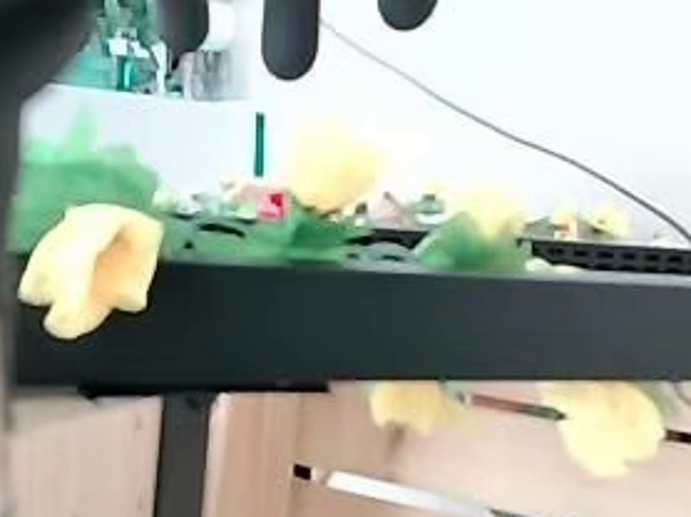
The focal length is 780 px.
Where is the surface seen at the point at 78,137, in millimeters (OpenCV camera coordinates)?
(-68, -31, 192)

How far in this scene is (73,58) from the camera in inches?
2.25

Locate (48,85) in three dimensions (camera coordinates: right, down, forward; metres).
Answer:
(-0.022, -0.013, 0.055)

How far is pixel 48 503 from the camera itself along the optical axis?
0.465ft

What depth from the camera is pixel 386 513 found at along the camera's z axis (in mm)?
514

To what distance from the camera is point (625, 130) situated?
3.421 ft

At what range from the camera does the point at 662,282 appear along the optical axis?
238 mm

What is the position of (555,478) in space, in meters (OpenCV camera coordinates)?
(0.117, 0.127, 0.500)

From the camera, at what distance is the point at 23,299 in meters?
0.15

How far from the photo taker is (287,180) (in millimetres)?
190

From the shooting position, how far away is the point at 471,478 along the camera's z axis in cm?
50.8

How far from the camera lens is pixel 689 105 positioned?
0.99 m
